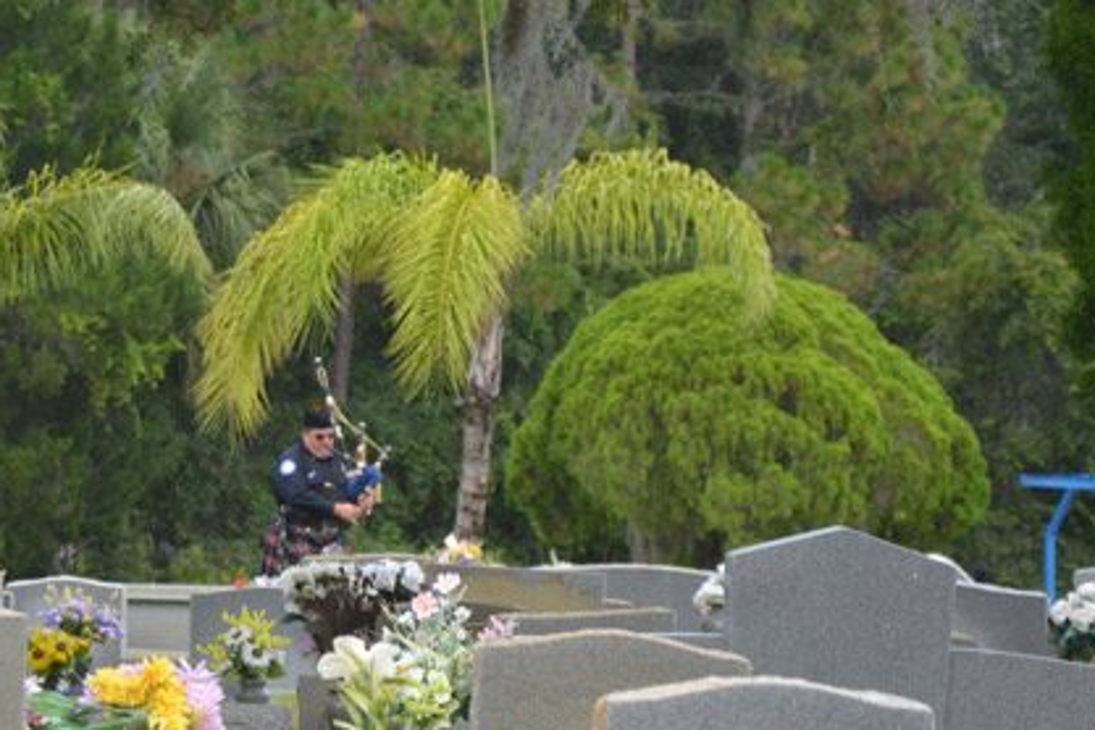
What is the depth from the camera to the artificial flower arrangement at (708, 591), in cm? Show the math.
Opposite edges: (721, 564), (702, 623)
True size parallel to the image plane ≈ 34.3 cm
Apparent size = sqrt((721 - 702)^2 + (623 - 564)^2) = 62 px
Focal length ≈ 3040 px
Distance from the camera = focal length * true size / apparent size = 3040 * 34.3 / 62 = 1681.8 cm
